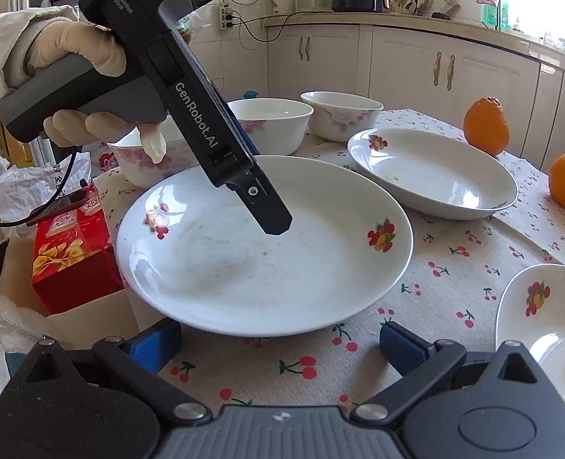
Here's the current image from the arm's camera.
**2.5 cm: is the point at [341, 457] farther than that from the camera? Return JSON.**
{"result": true}

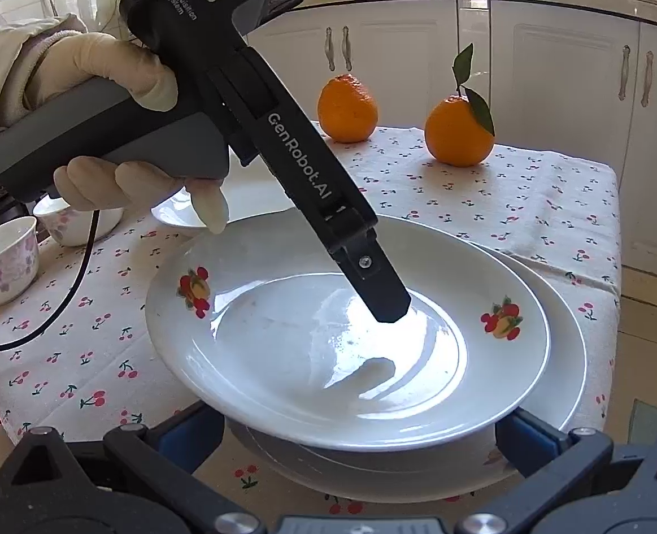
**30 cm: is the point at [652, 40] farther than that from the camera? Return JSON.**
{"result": true}

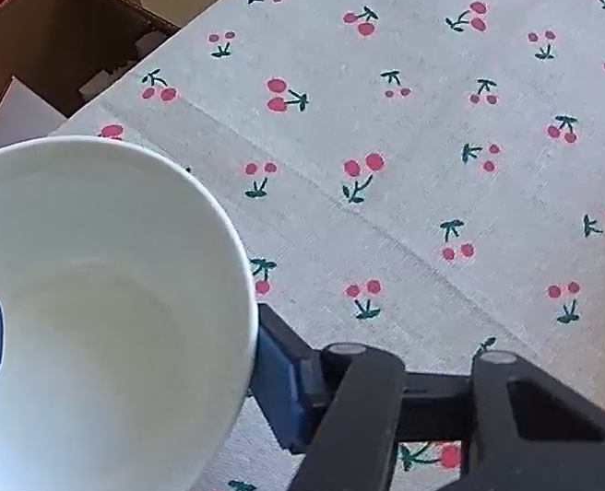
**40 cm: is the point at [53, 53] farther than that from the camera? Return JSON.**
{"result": true}

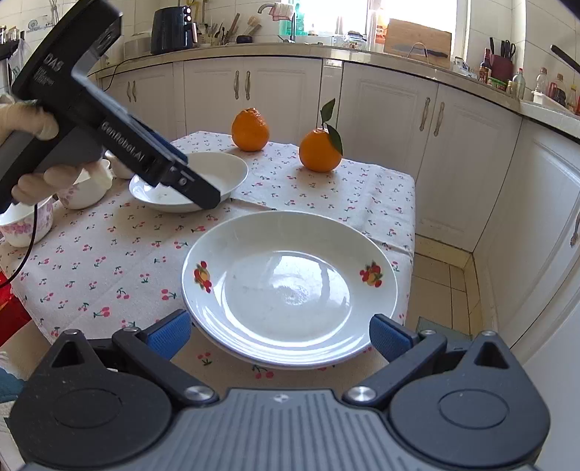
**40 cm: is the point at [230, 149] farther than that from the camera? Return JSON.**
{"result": true}

